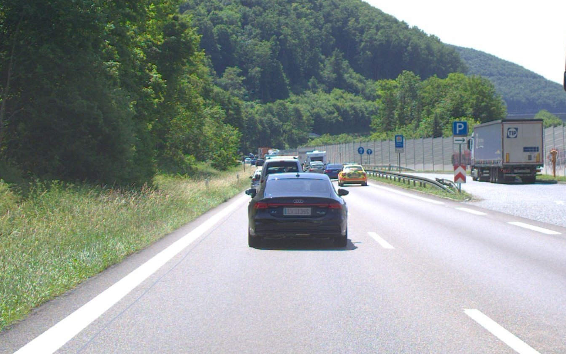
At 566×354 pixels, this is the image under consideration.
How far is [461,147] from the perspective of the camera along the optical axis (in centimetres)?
6197

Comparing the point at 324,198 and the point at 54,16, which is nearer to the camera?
the point at 324,198

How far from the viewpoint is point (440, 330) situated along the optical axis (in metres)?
13.6

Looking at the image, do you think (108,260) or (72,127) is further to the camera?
(72,127)

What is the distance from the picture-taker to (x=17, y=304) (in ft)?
48.0

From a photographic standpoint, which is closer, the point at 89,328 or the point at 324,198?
the point at 89,328

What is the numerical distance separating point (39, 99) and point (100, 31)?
3265 millimetres

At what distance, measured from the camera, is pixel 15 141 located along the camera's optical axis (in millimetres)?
46230

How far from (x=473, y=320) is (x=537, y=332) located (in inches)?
42.6

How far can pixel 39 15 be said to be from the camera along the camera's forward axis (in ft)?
156

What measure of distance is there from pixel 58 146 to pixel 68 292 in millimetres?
30448

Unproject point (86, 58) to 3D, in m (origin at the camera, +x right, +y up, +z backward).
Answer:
(-6.38, 3.84, -47.13)

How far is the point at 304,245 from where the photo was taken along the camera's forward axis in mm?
27584

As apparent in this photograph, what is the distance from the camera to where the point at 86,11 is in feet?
154

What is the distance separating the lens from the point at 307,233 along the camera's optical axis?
2606 cm

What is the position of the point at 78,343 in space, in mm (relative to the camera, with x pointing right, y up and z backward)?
(-1765, -1426, -12505)

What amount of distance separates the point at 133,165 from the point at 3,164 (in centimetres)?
1158

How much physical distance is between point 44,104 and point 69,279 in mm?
30661

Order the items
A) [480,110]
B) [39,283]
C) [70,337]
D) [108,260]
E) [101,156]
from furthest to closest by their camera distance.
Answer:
[480,110] → [101,156] → [108,260] → [39,283] → [70,337]

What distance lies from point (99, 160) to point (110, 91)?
228 centimetres

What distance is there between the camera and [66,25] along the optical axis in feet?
157

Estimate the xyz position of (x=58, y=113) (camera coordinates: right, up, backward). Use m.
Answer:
(-7.07, 2.00, -45.70)

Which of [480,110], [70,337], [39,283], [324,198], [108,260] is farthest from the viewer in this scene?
[480,110]
